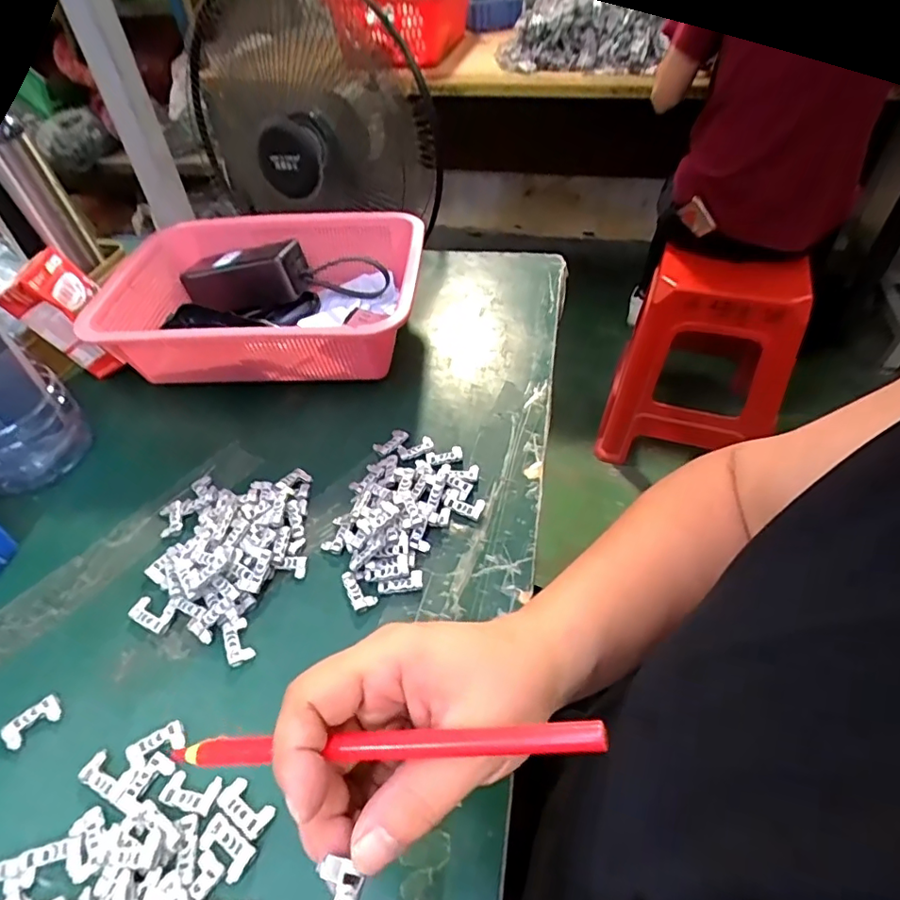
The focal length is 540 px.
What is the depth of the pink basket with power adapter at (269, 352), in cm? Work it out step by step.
Edges: (84, 308), (413, 303)
Actual size across the line of sight ≈ 34.3 cm
Size in the image = √((413 - 84)² + (308 - 303)²) = 329 px
Depth = focal length · actual size / size in the image = 540 · 34.3 / 329 = 56.3 cm
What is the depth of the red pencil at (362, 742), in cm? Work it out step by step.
Edges: (171, 756), (605, 737)
Actual size across the line of sight ≈ 15.5 cm
Size in the image = √((605 - 171)² + (756 - 737)²) = 434 px
Depth = focal length · actual size / size in the image = 540 · 15.5 / 434 = 19.3 cm
